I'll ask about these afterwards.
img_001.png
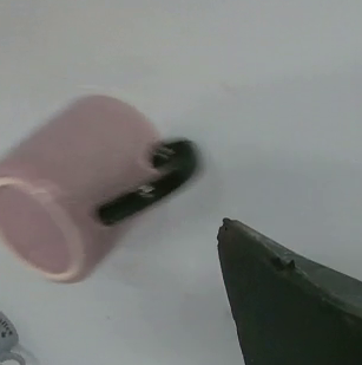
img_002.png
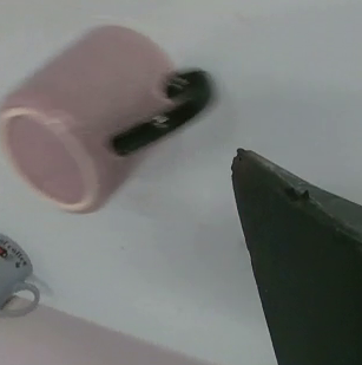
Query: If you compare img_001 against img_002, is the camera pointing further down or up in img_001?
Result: Up.
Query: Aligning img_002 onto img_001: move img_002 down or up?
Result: Down.
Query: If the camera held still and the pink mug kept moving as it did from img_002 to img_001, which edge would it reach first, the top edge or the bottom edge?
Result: The bottom edge.
